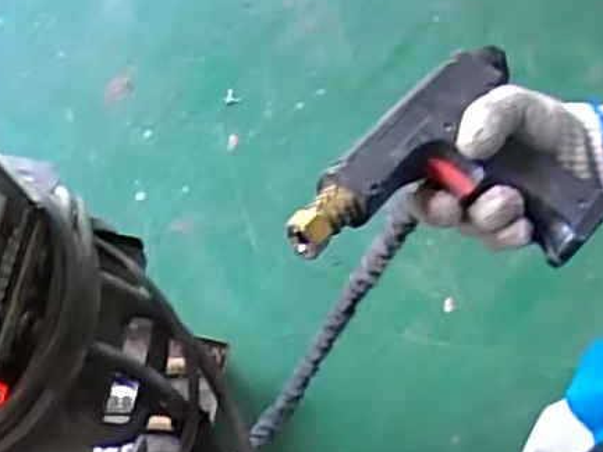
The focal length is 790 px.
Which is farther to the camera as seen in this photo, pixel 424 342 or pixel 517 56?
pixel 517 56

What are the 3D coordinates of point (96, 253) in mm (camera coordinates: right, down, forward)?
(-203, 28, 775)

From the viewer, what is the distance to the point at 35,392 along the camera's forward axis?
26.81 inches

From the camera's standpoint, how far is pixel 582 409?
23.94 inches

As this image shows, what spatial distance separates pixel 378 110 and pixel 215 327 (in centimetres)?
58.4

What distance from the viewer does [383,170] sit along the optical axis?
484 mm

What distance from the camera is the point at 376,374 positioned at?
142.5 cm

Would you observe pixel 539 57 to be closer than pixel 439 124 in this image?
No

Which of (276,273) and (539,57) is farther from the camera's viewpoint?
(539,57)

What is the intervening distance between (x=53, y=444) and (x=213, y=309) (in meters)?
0.764

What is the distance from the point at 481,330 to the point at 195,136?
68.7 cm

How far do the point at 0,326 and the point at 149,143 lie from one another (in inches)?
38.30

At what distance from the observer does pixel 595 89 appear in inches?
72.38

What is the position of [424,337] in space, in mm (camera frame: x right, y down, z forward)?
(226, 205, 1468)

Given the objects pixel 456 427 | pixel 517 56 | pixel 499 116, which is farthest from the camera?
pixel 517 56

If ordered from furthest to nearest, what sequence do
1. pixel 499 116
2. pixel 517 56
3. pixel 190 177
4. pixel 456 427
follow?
pixel 517 56 → pixel 190 177 → pixel 456 427 → pixel 499 116

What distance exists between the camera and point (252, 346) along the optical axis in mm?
1453

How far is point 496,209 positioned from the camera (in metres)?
0.493

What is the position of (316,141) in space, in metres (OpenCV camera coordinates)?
(0.031, -0.175, 1.628)

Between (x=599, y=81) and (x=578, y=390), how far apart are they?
1.401 meters

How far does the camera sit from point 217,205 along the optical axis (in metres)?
1.535

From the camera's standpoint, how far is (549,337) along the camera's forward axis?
59.29 inches

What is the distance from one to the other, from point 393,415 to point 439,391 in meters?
0.100
